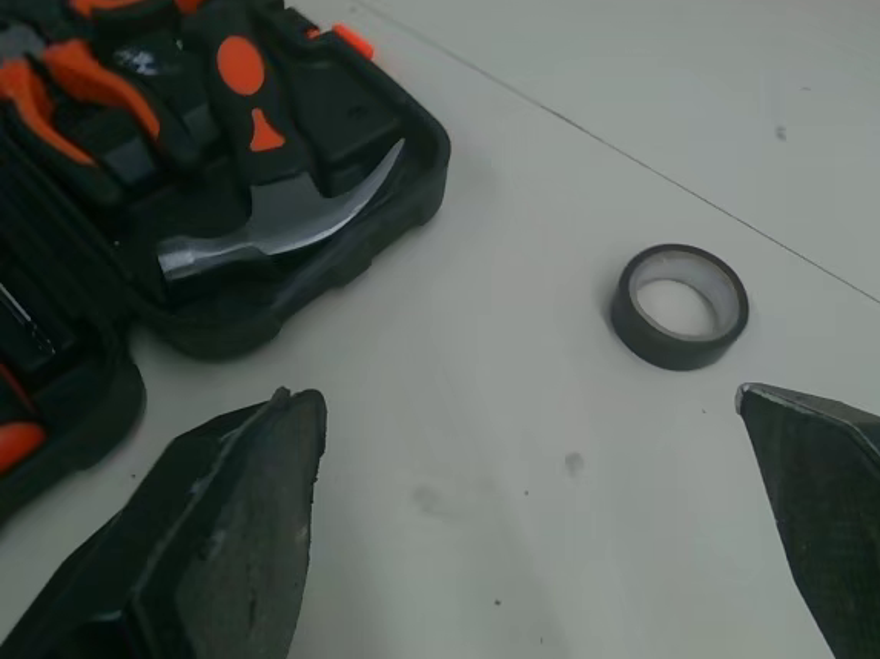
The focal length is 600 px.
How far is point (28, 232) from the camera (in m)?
0.214
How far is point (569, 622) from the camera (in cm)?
18.3
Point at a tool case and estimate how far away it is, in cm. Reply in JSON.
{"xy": [80, 263], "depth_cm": 20.9}
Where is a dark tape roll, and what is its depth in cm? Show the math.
Position in the image: (691, 266)
Edges: (629, 263), (726, 350)
Apparent span = √((726 − 629)² + (350 − 263)²) = 130 px
True span ≈ 5.1 cm
Distance = focal length × true span ÷ apparent span = 600 × 5.1 ÷ 130 = 23.5 cm
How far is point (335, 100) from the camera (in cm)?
25.1
